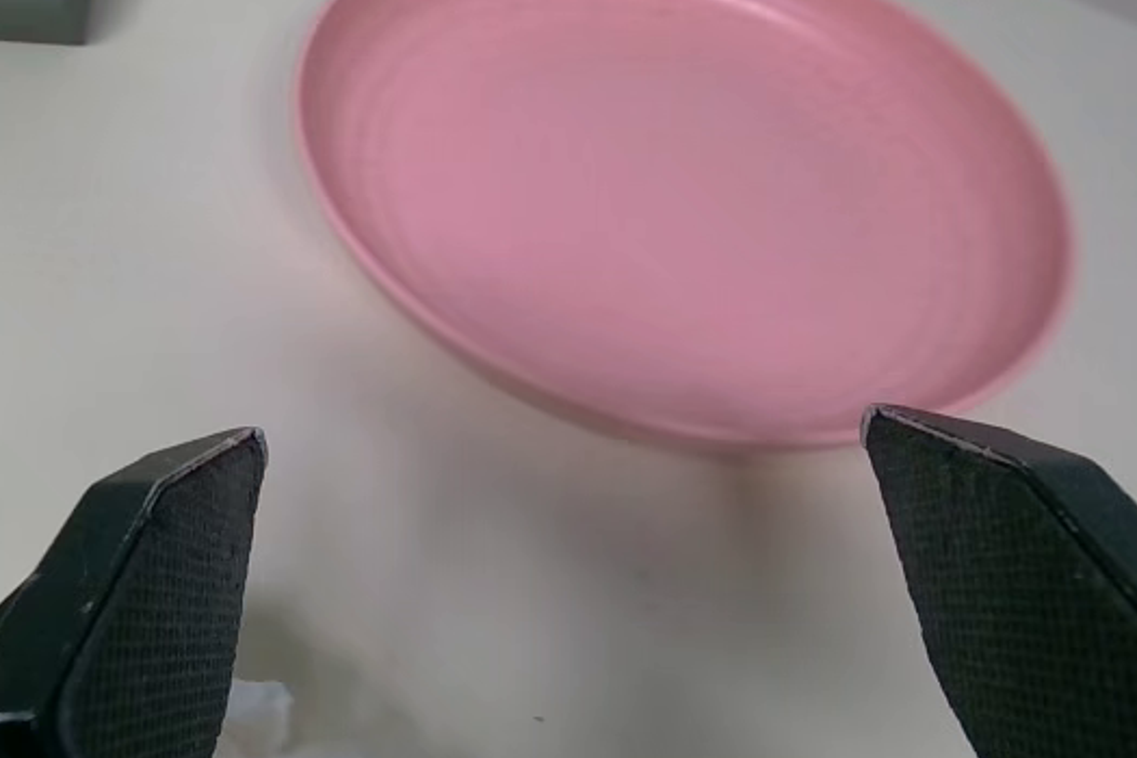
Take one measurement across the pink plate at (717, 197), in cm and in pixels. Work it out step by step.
Physical span ≈ 18.7 cm
Endpoints: (306, 48), (1051, 319)
Span in pixels = √((1051 − 306)² + (319 − 48)²) = 793 px
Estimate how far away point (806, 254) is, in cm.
22.3
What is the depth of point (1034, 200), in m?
0.23
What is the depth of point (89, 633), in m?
0.06
